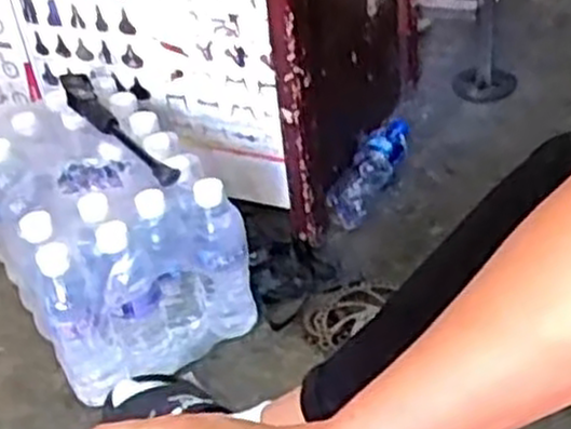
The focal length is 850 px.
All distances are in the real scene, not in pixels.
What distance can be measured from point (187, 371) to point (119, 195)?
22.8 cm

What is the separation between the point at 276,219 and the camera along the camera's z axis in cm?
121.5

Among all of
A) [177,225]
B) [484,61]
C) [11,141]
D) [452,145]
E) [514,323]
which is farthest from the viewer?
[484,61]

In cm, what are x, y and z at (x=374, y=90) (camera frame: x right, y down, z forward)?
(13.9, -19.5, 132.6)

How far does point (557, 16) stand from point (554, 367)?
4.580ft

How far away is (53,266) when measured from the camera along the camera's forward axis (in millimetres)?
875

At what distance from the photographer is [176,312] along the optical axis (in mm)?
1005

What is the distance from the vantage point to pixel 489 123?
137.9 cm

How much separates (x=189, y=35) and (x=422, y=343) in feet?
2.54

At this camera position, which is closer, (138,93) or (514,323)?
(514,323)

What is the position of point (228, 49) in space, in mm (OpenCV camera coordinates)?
(-72, -207, 1064)

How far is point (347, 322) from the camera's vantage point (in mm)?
1038

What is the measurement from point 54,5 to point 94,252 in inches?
16.35

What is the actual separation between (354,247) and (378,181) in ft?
0.46

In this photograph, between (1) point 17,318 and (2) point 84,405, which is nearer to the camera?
(2) point 84,405

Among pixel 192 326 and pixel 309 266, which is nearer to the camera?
pixel 192 326

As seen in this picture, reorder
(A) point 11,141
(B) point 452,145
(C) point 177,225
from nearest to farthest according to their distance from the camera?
(C) point 177,225, (A) point 11,141, (B) point 452,145

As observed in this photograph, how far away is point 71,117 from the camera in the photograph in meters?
1.09

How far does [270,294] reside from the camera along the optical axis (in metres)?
1.07

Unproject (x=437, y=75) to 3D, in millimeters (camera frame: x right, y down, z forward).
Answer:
(268, -245, 1488)

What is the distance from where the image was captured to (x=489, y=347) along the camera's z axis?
1.192 ft

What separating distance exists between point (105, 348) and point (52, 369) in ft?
0.48

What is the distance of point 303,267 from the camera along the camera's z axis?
3.669 ft
